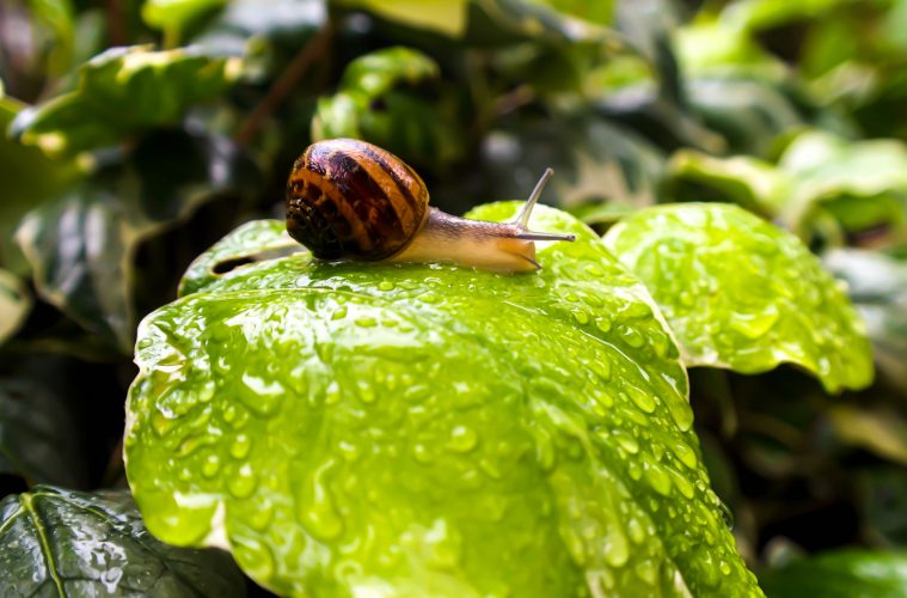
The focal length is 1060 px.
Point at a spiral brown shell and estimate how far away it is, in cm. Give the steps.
Position in the image: (354, 201)
Opposite edges: (287, 190), (427, 213)
Span in the image = √((427 - 287)² + (213 - 190)²) = 142 px
Physical span ≈ 2.2 cm
Distance = focal length × physical span / span in the image = 1060 × 2.2 / 142 = 16.4 cm
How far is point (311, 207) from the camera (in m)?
0.16
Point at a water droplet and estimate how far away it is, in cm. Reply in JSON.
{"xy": [320, 506], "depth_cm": 12.2}
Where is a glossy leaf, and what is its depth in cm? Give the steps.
Position in the image: (427, 428)
Opposite edges: (130, 390), (699, 462)
Span in the image = √((699 - 130)² + (462 - 390)²) = 574 px
Physical span ≈ 7.1 cm
Distance = focal length × physical span / span in the image = 1060 × 7.1 / 574 = 13.1 cm
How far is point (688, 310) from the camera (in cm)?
17.1
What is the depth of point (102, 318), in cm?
21.1
